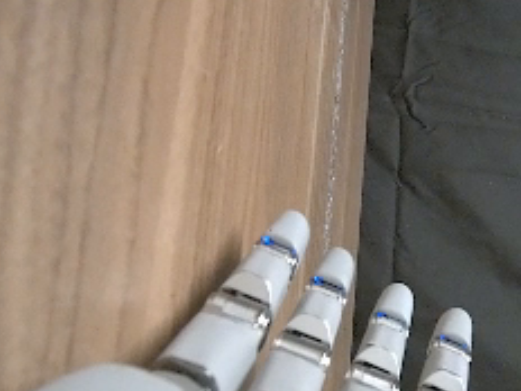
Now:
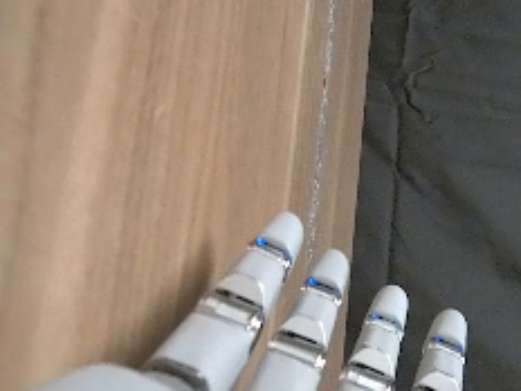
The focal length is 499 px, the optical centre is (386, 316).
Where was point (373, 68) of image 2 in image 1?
[375, 80]
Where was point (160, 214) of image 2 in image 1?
[219, 240]
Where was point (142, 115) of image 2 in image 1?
[208, 155]
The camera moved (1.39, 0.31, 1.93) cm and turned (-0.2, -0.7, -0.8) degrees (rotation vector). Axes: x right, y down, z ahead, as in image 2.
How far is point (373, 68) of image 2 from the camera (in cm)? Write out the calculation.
Match in image 1: (375, 80)
Lens distortion: small, but non-square pixels can throw off triangulation
Depth by eye ≈ 70.3 cm
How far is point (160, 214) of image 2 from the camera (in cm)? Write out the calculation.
Match in image 1: (219, 240)
Lens distortion: small, but non-square pixels can throw off triangulation
Depth by eye ≈ 15.1 cm
